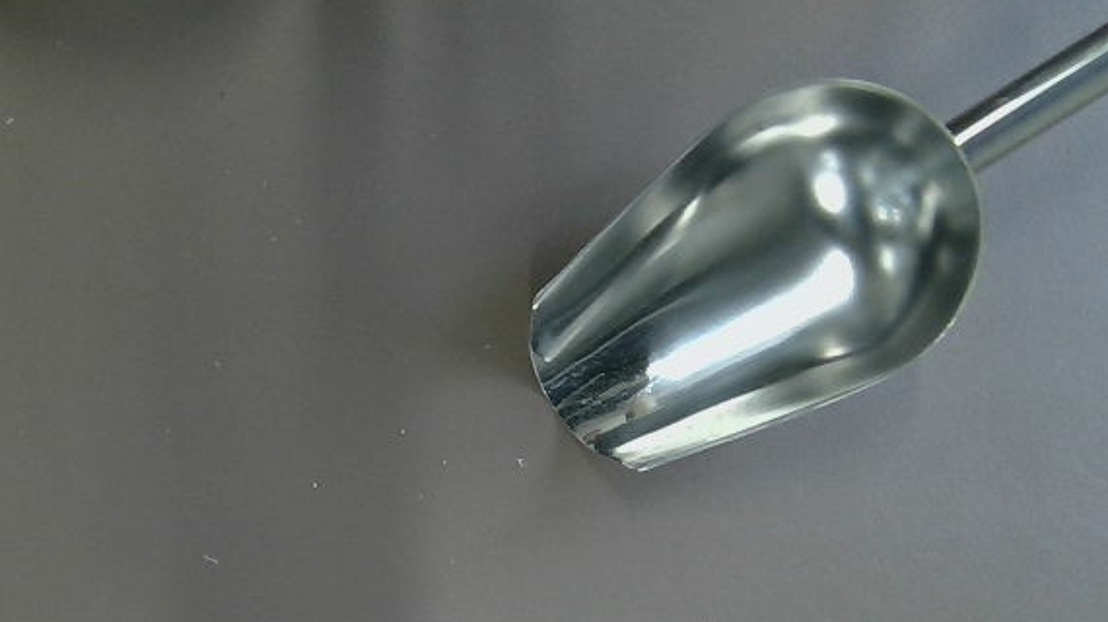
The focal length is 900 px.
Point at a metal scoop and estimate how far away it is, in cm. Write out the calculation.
Location: (761, 273)
Edge pixels: (778, 93), (905, 364)
Size in the image = √((905 - 778)² + (364 - 93)²) = 299 px
Real size ≈ 9.6 cm
Distance from the camera = focal length · real size / size in the image = 900 · 9.6 / 299 = 28.9 cm
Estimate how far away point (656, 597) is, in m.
0.324
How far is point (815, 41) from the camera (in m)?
0.315
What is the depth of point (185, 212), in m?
0.323
